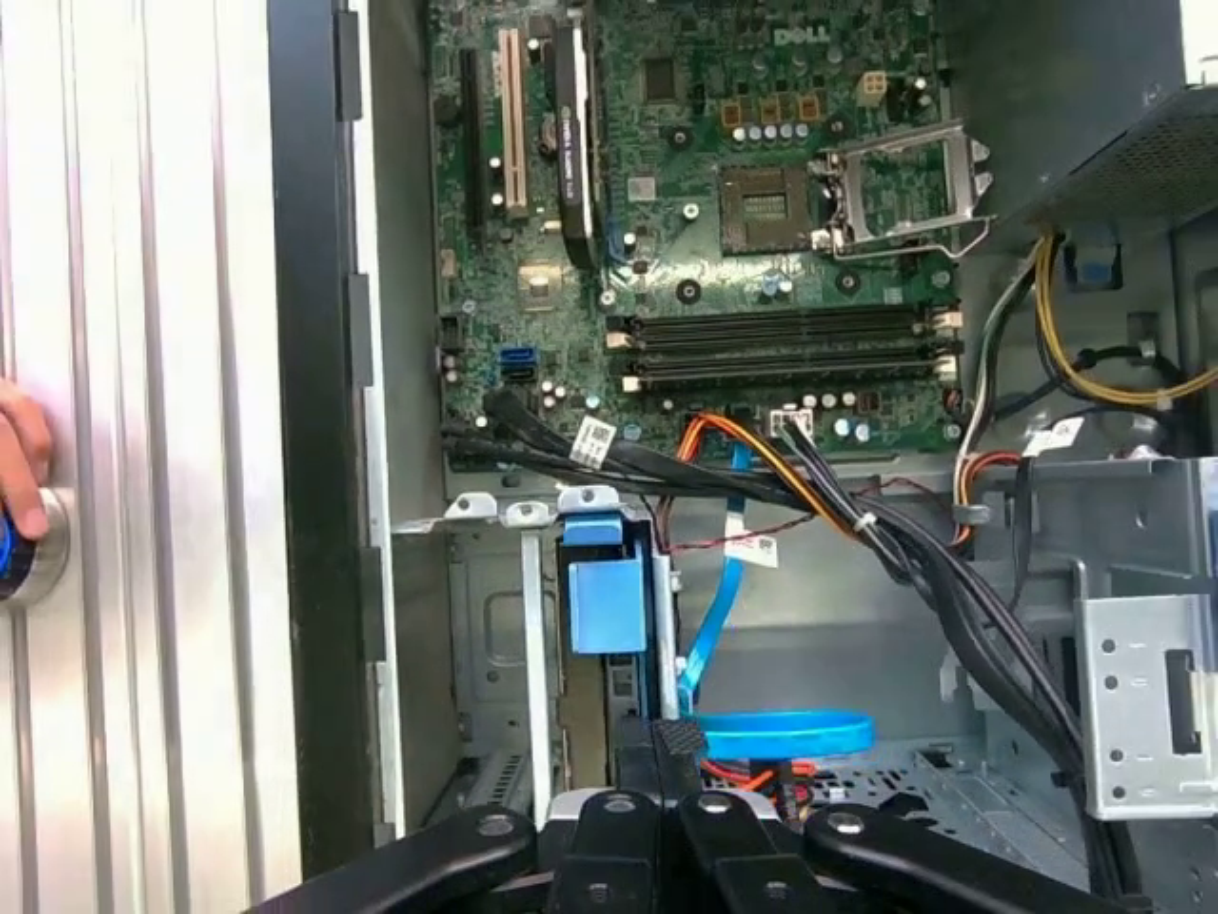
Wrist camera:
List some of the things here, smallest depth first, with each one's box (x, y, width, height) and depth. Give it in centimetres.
1. blue plastic latch: [563, 514, 84, 141], 21.6 cm
2. yellow cable: [1035, 236, 183, 171], 33.4 cm
3. metal CPU socket bracket: [813, 120, 180, 141], 35.2 cm
4. green motherboard: [430, 0, 529, 459], 36.1 cm

